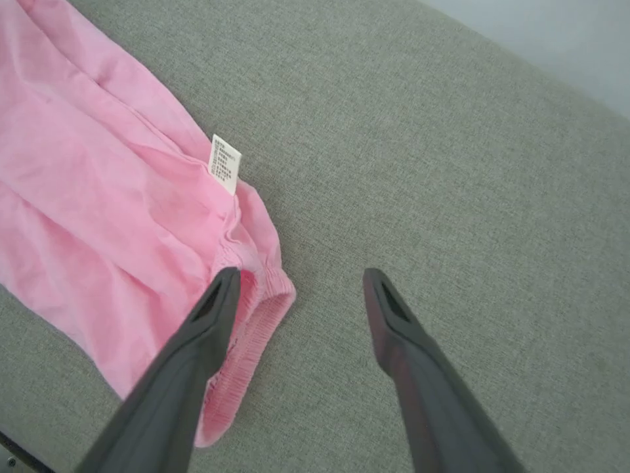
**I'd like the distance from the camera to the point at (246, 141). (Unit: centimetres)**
24.0 cm

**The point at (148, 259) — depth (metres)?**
0.196 m

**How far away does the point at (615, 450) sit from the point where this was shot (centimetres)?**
21.8 cm

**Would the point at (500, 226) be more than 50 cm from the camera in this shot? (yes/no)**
no

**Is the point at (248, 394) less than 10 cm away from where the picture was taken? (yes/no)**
no

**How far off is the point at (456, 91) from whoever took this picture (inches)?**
11.5 in

